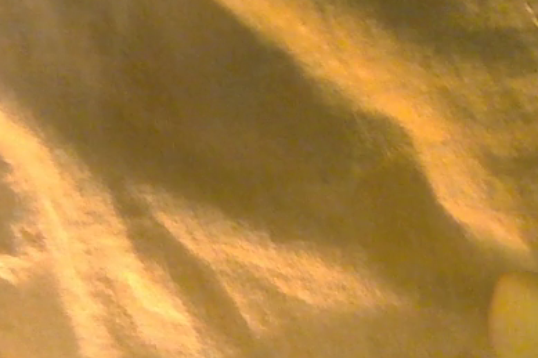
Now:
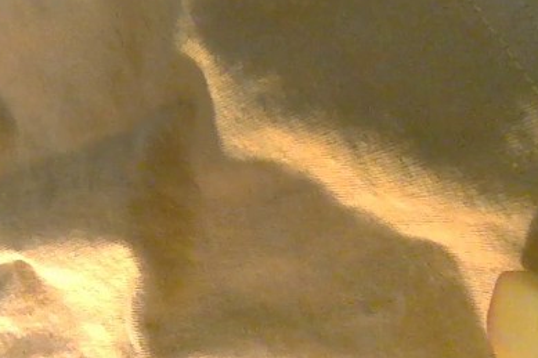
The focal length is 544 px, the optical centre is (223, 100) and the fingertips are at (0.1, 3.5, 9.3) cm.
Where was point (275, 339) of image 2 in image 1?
[234, 204]
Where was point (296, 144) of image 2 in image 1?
[271, 9]
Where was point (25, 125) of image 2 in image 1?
out of view
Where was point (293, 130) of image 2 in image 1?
out of view
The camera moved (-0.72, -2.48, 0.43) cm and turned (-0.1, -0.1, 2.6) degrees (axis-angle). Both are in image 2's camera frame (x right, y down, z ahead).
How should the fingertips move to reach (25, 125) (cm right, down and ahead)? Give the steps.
Same point in image 1: out of view, so can't triangulate
Estimated depth ~ 15.0 cm
Right of the camera = (x - centre x) * depth / focal length = (25 - 223) * 15.0 / 544 = -5.5 cm
Down from the camera = (y - centre y) * depth / focal length = (125 - 100) * 15.0 / 544 = 0.7 cm
Offset = (right, down, depth) - fingertips = (-5.5, 0.7, 15.0) - (0.1, 3.5, 9.3) = (-5.6, -2.8, 5.7) cm
Would closing now pinch that exact spot? no
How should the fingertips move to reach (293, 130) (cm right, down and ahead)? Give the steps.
Same point in image 1: out of view, so can't triangulate
Estimated depth ~ 11.7 cm
Right of the camera = (x - centre x) * depth / focal length = (293 - 223) * 11.7 / 544 = 1.5 cm
Down from the camera = (y - centre y) * depth / focal length = (130 - 100) * 11.7 / 544 = 0.6 cm
Offset = (right, down, depth) - fingertips = (1.5, 0.6, 11.7) - (0.1, 3.5, 9.3) = (1.4, -2.9, 2.4) cm
Would closing now pinch that exact spot? no
